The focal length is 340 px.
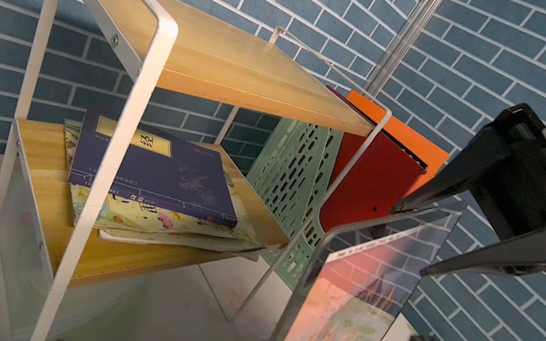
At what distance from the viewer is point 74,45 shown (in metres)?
0.480

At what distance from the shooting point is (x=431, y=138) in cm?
85.1

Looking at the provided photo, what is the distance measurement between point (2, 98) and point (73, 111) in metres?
0.099

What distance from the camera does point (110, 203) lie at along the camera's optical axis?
31.2 centimetres

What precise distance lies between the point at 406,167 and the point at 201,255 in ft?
1.226

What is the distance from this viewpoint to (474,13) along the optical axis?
0.800 metres

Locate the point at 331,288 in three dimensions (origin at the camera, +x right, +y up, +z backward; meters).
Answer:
(0.029, -0.057, -0.186)

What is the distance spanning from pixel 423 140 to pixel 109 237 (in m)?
0.648

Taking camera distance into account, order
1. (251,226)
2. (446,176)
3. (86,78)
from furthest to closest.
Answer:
(86,78), (251,226), (446,176)

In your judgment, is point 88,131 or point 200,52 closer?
point 200,52

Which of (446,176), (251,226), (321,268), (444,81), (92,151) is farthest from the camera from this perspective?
(444,81)

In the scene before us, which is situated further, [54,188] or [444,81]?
[444,81]

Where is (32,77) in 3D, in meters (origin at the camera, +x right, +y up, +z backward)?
(-0.248, 0.090, -0.327)

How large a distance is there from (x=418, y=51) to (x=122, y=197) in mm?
808

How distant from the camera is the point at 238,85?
0.760ft

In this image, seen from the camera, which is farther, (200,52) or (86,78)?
(86,78)

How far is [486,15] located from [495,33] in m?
0.045

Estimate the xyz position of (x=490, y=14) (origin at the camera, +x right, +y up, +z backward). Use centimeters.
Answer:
(47.0, 32.1, -77.8)

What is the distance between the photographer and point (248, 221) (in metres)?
0.429

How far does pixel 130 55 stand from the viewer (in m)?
0.177

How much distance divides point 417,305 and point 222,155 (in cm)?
61.2

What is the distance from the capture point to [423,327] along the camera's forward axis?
846 mm

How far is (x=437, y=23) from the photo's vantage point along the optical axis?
2.793ft
